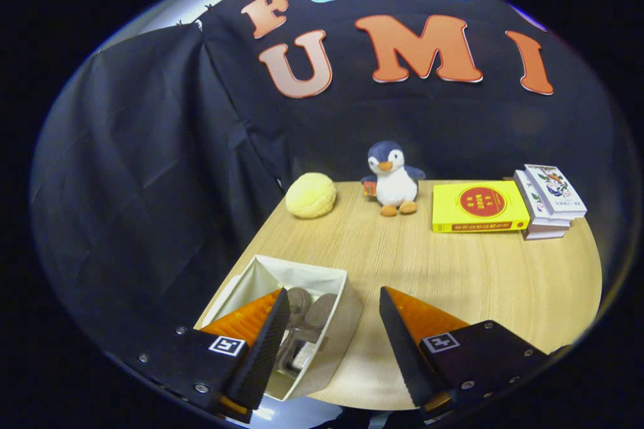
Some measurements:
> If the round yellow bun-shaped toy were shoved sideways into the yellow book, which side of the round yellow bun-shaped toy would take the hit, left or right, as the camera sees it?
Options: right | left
right
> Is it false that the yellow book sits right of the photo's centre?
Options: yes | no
no
